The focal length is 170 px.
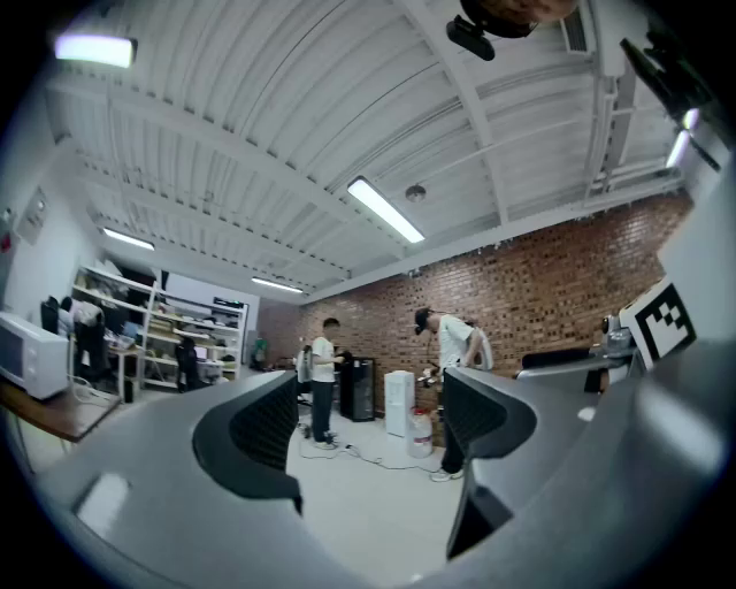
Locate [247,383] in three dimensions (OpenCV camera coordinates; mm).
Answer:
(-48, 38, 53)

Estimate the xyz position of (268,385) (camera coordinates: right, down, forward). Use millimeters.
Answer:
(-40, 38, 55)

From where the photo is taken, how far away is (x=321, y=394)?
1.597 metres

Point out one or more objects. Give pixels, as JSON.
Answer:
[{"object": "microwave", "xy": [30, 359]}]

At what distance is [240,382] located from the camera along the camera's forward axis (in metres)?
0.053

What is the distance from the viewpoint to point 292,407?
2.51 inches

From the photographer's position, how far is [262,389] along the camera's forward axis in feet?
0.170

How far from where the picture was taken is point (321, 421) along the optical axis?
60.89 inches

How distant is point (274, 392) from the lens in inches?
2.14

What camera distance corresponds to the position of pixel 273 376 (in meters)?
0.063

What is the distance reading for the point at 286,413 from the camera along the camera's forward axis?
59mm
